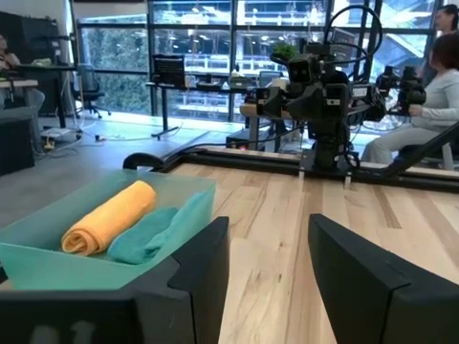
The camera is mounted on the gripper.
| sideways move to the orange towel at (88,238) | left by 18.5 centimeters |
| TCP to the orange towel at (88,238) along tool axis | 21.4 centimeters |
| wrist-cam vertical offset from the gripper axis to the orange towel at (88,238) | down by 13.5 centimeters |
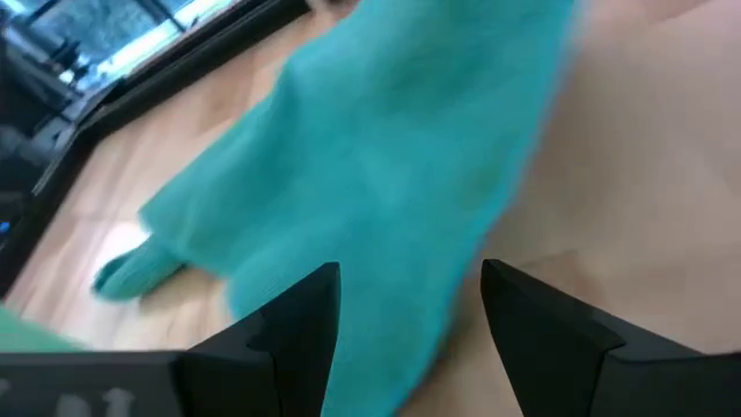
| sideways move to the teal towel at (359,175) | left by 1.6 centimeters |
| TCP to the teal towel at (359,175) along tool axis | 6.0 centimeters |
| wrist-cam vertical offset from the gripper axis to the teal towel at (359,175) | up by 1.5 centimeters |
